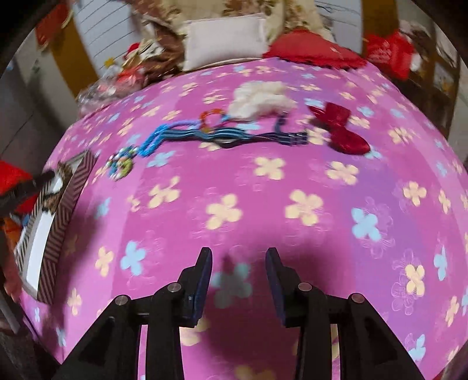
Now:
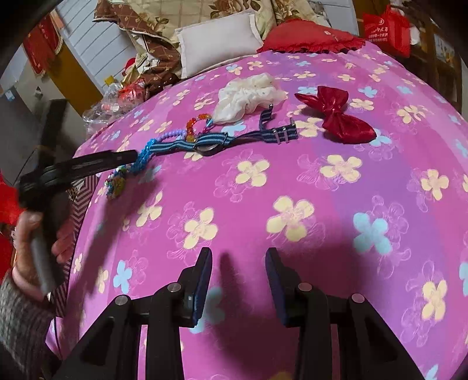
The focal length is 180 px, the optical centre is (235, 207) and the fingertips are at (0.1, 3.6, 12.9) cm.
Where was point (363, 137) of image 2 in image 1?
[360, 150]
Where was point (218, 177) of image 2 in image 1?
[238, 168]
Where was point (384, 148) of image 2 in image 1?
[375, 161]
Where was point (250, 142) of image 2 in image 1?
[265, 141]
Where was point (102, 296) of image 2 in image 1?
[105, 280]
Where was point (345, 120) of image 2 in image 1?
[347, 135]
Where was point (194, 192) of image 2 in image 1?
[214, 179]
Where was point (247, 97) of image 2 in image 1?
[264, 101]
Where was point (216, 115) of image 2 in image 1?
[232, 112]
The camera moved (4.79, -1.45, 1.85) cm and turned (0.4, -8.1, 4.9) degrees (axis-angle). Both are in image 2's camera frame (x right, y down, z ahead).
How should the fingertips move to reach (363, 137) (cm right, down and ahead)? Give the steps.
Same point in image 1: (360, 150)
Lens distortion: too large to triangulate
Depth ≈ 14.9 cm
Right of the camera ≈ 13.9 cm
Down from the camera ≈ -7.6 cm
Offset = (right, down, depth) - fingertips = (13.9, -7.6, 14.9) - (0.1, 3.6, 12.9) = (13.8, -11.2, 2.0) cm
Between the fingers? no
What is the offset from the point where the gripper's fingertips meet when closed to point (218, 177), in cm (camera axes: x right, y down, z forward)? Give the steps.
Same point in image 1: (238, 168)
Lens distortion: small
Without the rotation = (238, 168) rotated by (-0.4, 8.1, -4.9) degrees = (260, 168)
Disparity in x = 260 - 218 = 42 px
Pixels from centre = 260 - 235 = 25 px
Depth = (focal length × move right - pixels from centre × move ahead) / disparity = (180 × 4.79 - 25 × 1.85) / 42 = (862.2 - 46.25) / 42 = 815.95 / 42 = 19.4 cm
Right of the camera = (x - centre x) × depth / focal length = (218 - 235) × 19.4 / 180 = -1.8 cm
Down from the camera = (y - centre y) × depth / focal length = (177 - 207) × 19.4 / 180 = -3.2 cm
Offset = (right, down, depth) - fingertips = (-1.8, -3.2, 19.4) - (0.1, 3.6, 12.9) = (-1.9, -6.8, 6.5) cm
Between the fingers? no
